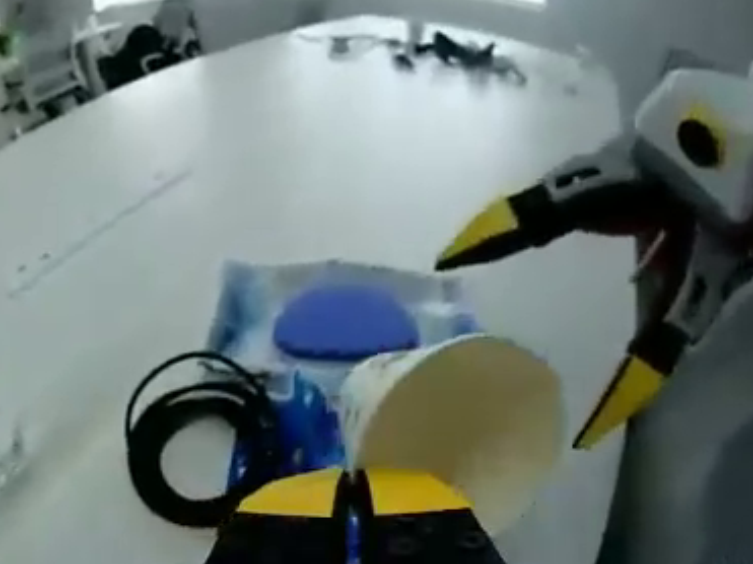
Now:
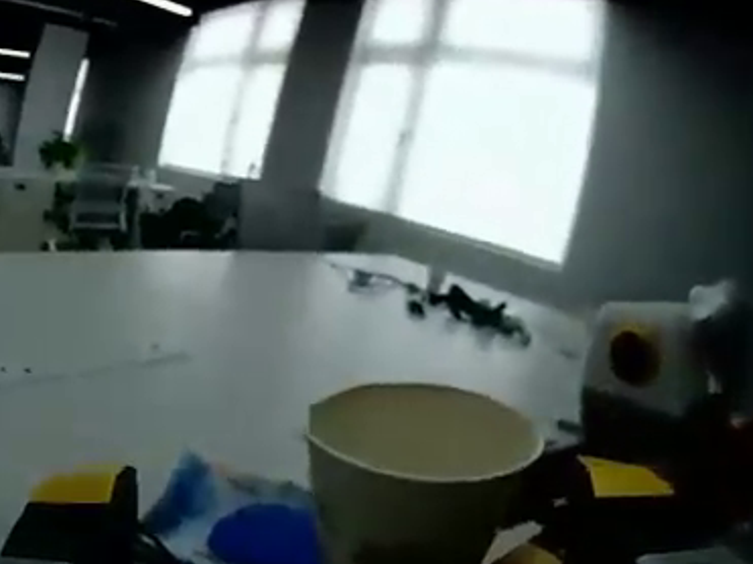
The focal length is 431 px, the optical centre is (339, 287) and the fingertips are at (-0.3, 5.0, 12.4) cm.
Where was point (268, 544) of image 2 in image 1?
[336, 323]
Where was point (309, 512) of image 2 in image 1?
[361, 282]
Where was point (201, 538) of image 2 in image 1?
[267, 342]
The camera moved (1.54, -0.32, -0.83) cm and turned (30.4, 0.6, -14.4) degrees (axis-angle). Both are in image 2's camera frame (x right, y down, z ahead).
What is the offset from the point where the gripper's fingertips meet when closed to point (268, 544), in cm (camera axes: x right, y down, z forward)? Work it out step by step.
Same point in image 1: (336, 323)
Lens distortion: too large to triangulate
Estimated depth ≈ 27.8 cm
Right of the camera ≈ -5.3 cm
Down from the camera ≈ 19.3 cm
Offset = (right, down, depth) - fingertips = (-5.3, 19.3, 27.8) - (-0.3, 5.0, 12.4) = (-5.0, 14.3, 15.4) cm
Between the fingers? no
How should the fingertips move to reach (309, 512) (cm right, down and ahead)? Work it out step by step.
Same point in image 1: (361, 282)
Lens distortion: too large to triangulate
Estimated depth ≈ 32.2 cm
Right of the camera ≈ -2.5 cm
Down from the camera ≈ 18.7 cm
Offset = (right, down, depth) - fingertips = (-2.5, 18.7, 32.2) - (-0.3, 5.0, 12.4) = (-2.2, 13.7, 19.8) cm
Between the fingers? no
